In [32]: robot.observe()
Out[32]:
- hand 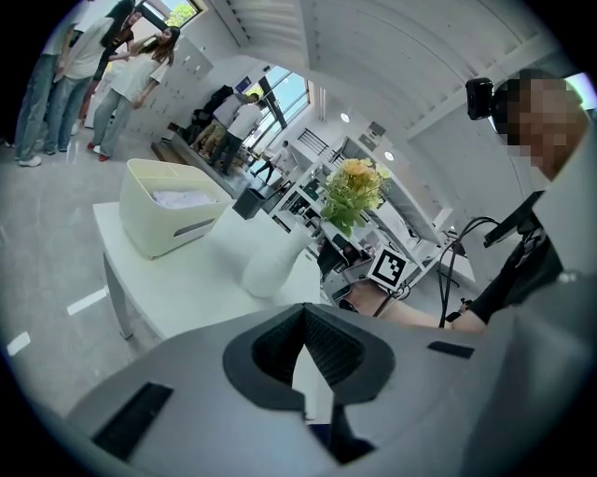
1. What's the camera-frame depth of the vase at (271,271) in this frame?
~0.295 m
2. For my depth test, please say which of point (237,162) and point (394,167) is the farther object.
point (394,167)
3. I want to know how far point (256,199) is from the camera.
~0.575 m
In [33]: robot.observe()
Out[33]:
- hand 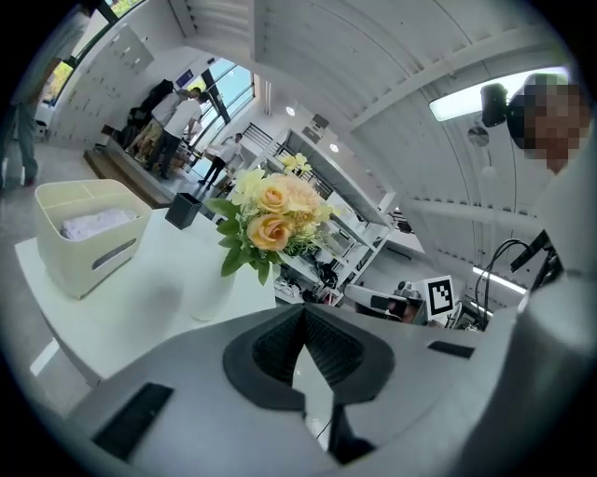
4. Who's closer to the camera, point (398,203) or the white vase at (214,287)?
the white vase at (214,287)
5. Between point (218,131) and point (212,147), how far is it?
~0.907 m
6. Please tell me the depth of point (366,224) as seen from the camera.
~2.366 m
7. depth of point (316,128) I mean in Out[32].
~5.886 m
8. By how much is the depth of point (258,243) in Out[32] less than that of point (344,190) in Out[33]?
1.410 m
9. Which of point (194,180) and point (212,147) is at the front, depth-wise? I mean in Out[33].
point (194,180)
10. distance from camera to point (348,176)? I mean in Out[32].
~0.241 m
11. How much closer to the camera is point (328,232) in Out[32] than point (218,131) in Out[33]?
4.166 m
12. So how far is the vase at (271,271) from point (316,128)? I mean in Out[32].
~7.839 m
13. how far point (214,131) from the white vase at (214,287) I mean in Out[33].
~6.589 m
